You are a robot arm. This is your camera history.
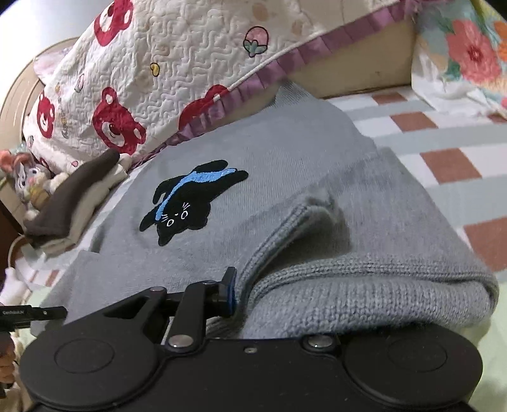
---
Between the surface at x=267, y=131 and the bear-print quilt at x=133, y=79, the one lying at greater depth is the bear-print quilt at x=133, y=79.
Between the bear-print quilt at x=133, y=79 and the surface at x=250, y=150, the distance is 48 cm.
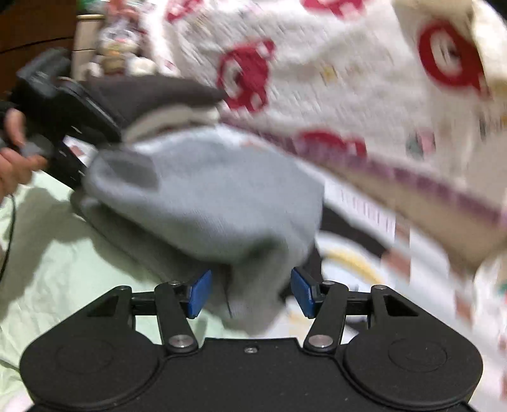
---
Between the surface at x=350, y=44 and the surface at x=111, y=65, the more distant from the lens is the surface at x=111, y=65.
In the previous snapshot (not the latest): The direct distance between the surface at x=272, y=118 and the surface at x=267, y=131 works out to 6 cm.
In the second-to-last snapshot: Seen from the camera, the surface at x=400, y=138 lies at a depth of 28 cm.
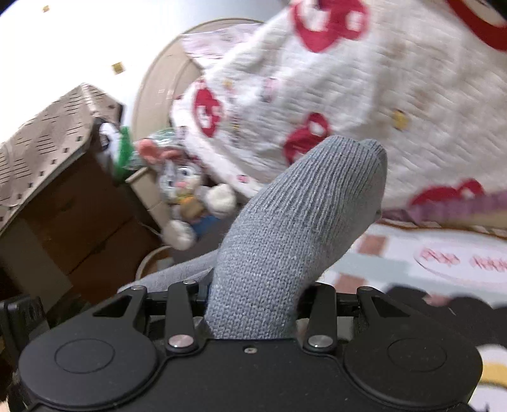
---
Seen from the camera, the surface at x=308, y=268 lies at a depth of 9 cm.
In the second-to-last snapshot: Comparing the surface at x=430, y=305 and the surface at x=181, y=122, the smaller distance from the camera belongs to the surface at x=430, y=305.
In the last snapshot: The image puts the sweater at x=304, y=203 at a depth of 11 cm.
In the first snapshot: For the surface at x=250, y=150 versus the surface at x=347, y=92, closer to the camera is the surface at x=250, y=150.
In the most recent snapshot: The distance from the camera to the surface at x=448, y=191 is 34 cm.
